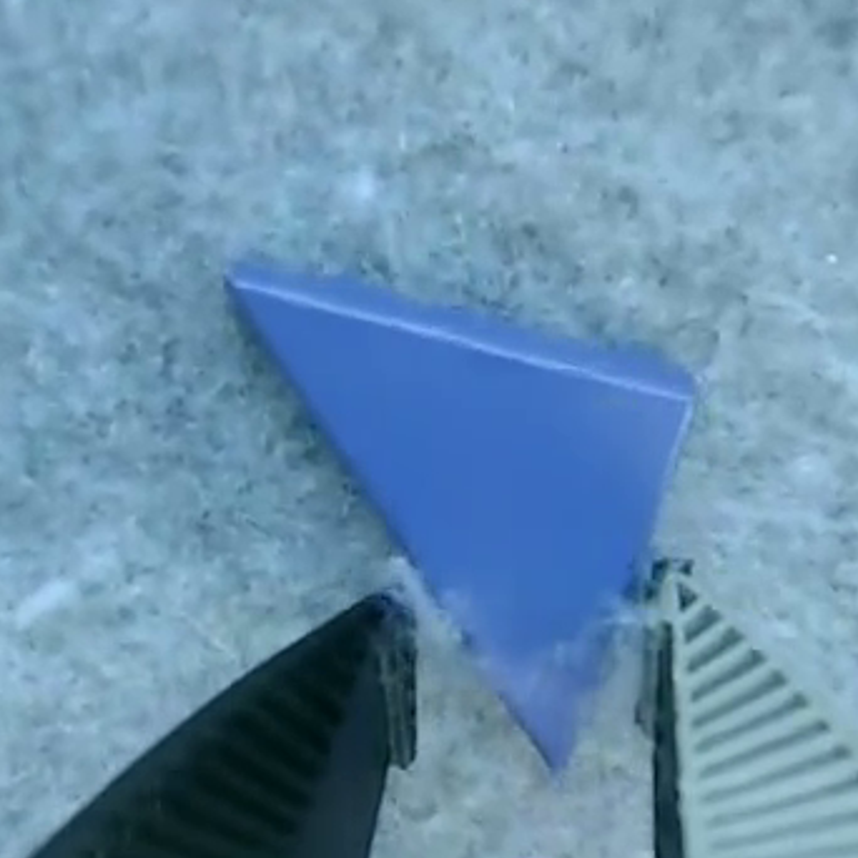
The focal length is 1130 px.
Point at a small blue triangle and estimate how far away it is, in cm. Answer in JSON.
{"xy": [513, 450], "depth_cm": 10.9}
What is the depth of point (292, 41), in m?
0.104
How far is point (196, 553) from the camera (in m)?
0.123
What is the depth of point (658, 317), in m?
0.112
